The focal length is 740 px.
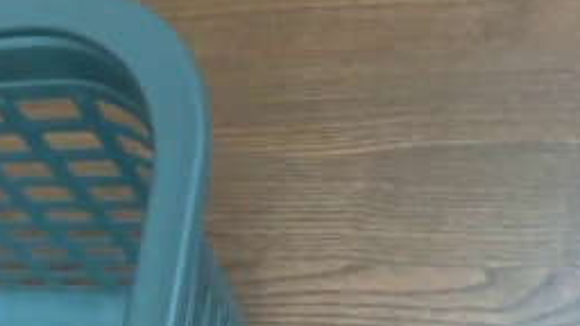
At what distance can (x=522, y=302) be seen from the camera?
0.451 m

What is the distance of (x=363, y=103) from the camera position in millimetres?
535

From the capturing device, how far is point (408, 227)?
487mm

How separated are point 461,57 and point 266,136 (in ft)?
0.493

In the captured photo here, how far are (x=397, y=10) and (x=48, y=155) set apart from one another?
0.332 m

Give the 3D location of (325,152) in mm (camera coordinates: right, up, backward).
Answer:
(24, 7, -523)

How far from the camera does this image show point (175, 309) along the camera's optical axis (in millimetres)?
192

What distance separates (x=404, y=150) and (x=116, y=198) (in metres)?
0.231

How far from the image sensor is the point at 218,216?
516 mm

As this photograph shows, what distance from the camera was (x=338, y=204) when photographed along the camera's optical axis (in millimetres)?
503

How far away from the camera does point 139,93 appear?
0.229 m

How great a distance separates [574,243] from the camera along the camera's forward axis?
461 mm

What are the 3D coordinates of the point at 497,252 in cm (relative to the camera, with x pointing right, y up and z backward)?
(12.9, -5.7, -46.8)

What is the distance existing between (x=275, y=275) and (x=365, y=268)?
0.197 ft

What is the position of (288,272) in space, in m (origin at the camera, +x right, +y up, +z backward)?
(-0.002, -0.073, -0.487)

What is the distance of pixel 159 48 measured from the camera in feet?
0.756
